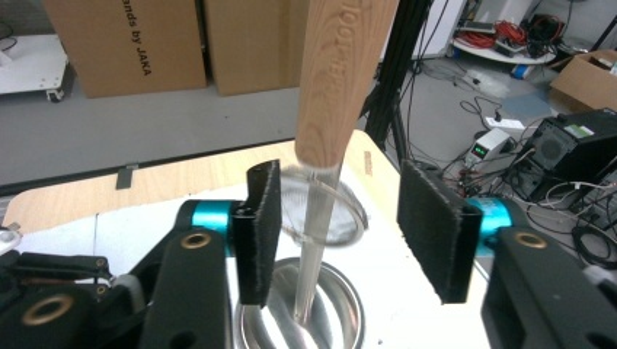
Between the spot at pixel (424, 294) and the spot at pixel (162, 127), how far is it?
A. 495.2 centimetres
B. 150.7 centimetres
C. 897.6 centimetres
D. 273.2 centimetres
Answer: B
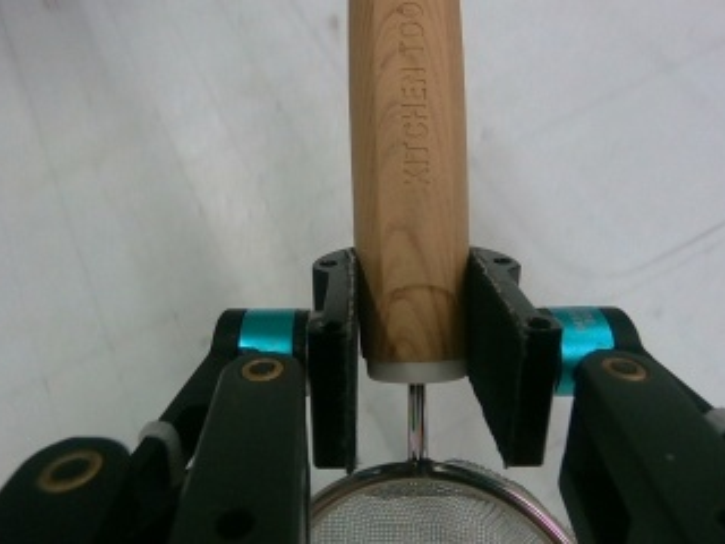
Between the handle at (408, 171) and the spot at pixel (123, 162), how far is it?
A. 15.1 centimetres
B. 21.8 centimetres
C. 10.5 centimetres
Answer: A
